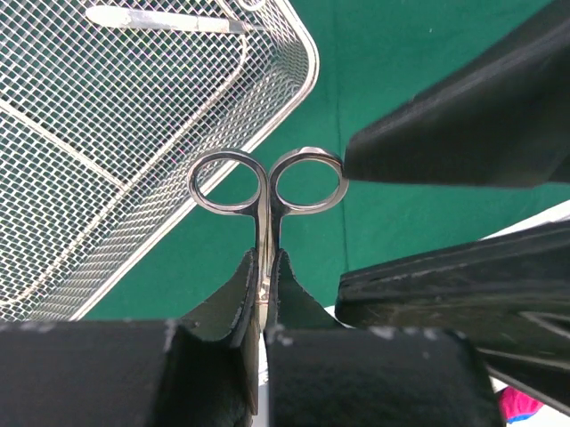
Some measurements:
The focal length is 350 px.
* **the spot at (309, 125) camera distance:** 31.3 centimetres
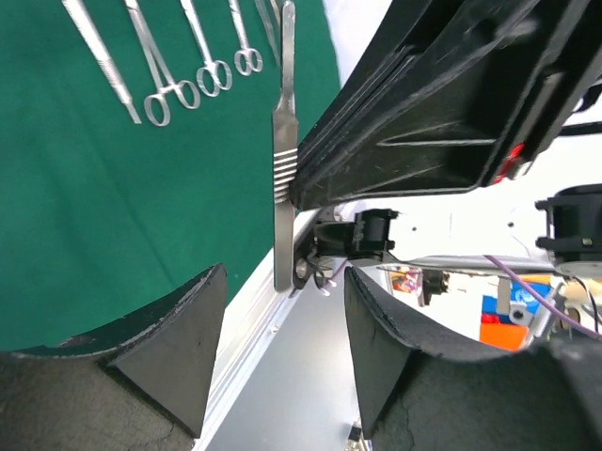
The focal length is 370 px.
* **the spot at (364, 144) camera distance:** 13.0 centimetres
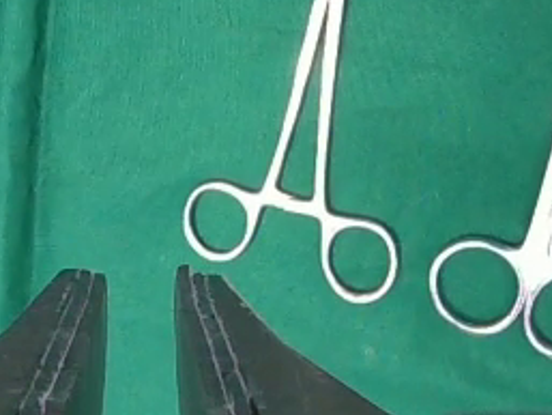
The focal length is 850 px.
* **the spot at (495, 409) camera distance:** 27.8 centimetres
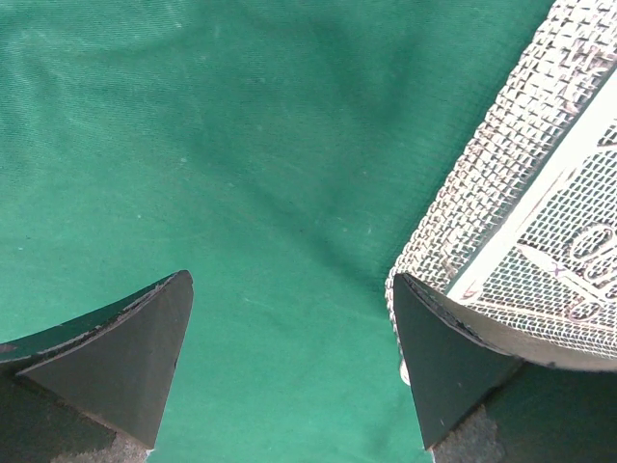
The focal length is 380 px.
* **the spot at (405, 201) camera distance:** 22.8 centimetres
